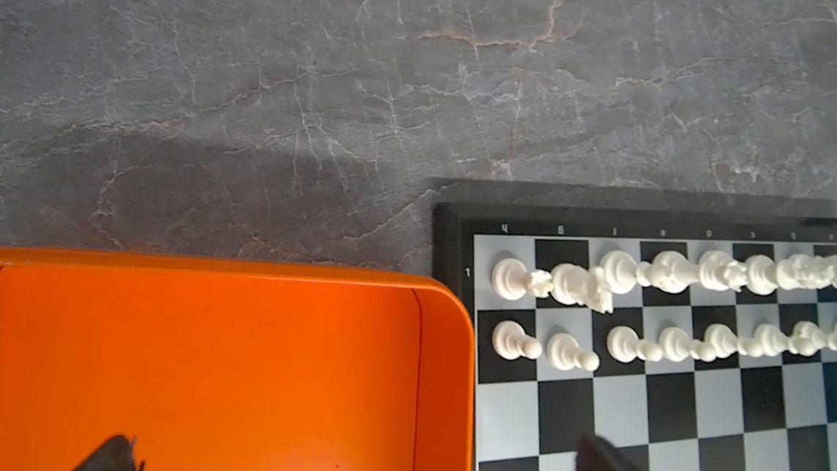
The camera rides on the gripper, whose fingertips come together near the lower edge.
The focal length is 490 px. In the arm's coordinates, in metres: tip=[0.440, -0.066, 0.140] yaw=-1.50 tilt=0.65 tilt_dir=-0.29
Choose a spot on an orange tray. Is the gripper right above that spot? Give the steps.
Orange tray: pixel (282, 382)
Going straight down, the gripper lands at: (277, 341)
Offset right in the picture ≈ 0.003 m
Offset up in the picture ≈ -0.016 m
Picture right, in the arm's axes = (cos(yaw), sin(yaw)) = (cos(-1.50), sin(-1.50)) = (0.071, -0.997)
Picture up, in the arm's axes = (-sin(yaw), cos(yaw)) = (0.997, 0.071)
Move = offset right * picture right + offset up * picture up = 0.003 * (0.071, -0.997) + (-0.016) * (0.997, 0.071) = (-0.016, -0.004) m
Target = tip + move = (0.440, -0.066) + (-0.016, -0.004) = (0.424, -0.070) m
Length of the move = sqrt((-0.016)^2 + (-0.004)^2) = 0.016 m
Lined up (within 0.02 m)? 0.016 < 0.02, so yes
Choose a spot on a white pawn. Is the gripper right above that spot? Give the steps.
White pawn: pixel (516, 345)
Going straight down, the gripper lands at: (277, 341)
Offset right in the picture ≈ 0.102 m
Offset up in the picture ≈ -0.002 m
Picture right, in the arm's axes = (cos(yaw), sin(yaw)) = (cos(-1.50), sin(-1.50)) = (0.071, -0.997)
Picture up, in the arm's axes = (-sin(yaw), cos(yaw)) = (0.997, 0.071)
Move = offset right * picture right + offset up * picture up = 0.102 * (0.071, -0.997) + (-0.002) * (0.997, 0.071) = (0.005, -0.102) m
Target = tip + move = (0.440, -0.066) + (0.005, -0.102) = (0.445, -0.168) m
Length of the move = sqrt(0.005^2 + (-0.102)^2) = 0.102 m
Lined up (within 0.02 m)? 0.102 >= 0.02, so no
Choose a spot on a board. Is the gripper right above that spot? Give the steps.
Board: pixel (755, 439)
Going straight down, the gripper lands at: (277, 341)
Offset right in the picture ≈ 0.254 m
Offset up in the picture ≈ -0.059 m
Picture right, in the arm's axes = (cos(yaw), sin(yaw)) = (cos(-1.50), sin(-1.50)) = (0.071, -0.997)
Picture up, in the arm's axes = (-sin(yaw), cos(yaw)) = (0.997, 0.071)
Move = offset right * picture right + offset up * picture up = 0.254 * (0.071, -0.997) + (-0.059) * (0.997, 0.071) = (-0.041, -0.257) m
Target = tip + move = (0.440, -0.066) + (-0.041, -0.257) = (0.399, -0.323) m
Length of the move = sqrt((-0.041)^2 + (-0.257)^2) = 0.260 m
Lined up (within 0.02 m)? 0.260 >= 0.02, so no
